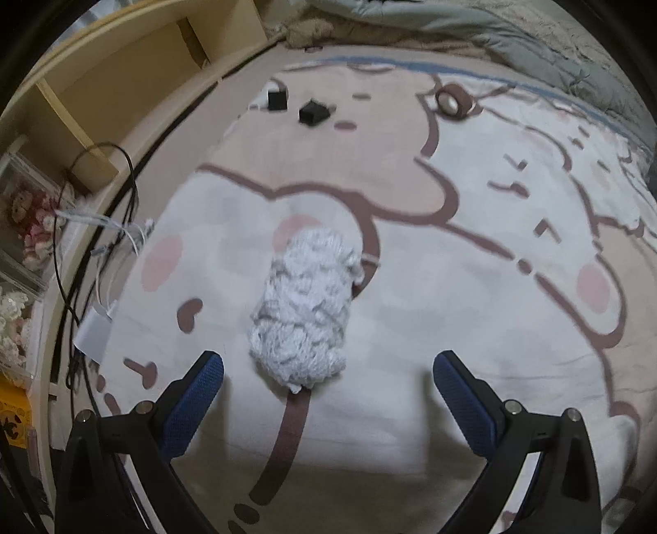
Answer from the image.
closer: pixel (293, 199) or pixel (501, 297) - pixel (501, 297)
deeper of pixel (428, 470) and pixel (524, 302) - pixel (524, 302)
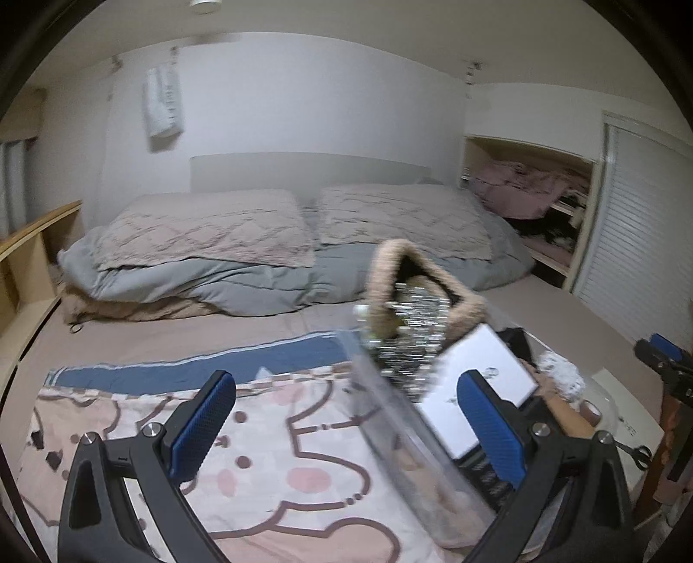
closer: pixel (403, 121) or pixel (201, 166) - pixel (201, 166)
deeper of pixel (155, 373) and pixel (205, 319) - pixel (205, 319)
